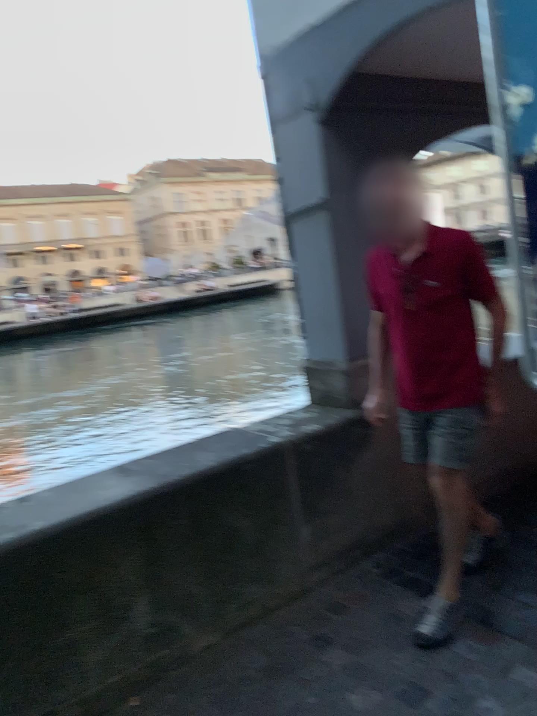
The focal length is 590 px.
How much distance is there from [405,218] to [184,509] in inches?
52.4

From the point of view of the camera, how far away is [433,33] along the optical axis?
7.83 ft

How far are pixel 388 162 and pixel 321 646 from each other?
2.17 metres

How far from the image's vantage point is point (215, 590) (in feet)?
7.52

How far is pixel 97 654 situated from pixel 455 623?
4.19 feet

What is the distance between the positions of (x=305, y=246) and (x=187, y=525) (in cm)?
137

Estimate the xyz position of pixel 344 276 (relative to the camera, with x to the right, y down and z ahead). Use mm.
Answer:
(362, -345, 2785)

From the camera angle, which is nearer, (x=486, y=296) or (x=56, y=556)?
(x=56, y=556)

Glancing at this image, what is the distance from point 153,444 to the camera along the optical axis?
2.58m

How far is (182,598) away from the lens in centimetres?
220

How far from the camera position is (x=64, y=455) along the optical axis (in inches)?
100

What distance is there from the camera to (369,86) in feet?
9.16

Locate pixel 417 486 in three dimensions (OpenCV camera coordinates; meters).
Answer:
(0.75, 0.68, 2.95)

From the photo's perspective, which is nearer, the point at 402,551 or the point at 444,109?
the point at 402,551

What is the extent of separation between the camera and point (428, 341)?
212 cm

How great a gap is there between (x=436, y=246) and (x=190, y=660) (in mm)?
1754

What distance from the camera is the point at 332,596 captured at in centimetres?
246

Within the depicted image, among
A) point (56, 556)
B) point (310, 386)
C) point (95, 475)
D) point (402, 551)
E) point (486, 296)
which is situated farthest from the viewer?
point (310, 386)

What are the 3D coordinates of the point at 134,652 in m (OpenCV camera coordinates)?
(-0.47, 1.07, 2.09)

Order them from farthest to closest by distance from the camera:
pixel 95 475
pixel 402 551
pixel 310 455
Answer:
pixel 402 551 → pixel 310 455 → pixel 95 475

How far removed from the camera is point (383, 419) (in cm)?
278

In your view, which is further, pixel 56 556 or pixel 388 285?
pixel 388 285

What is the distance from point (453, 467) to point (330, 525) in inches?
28.6
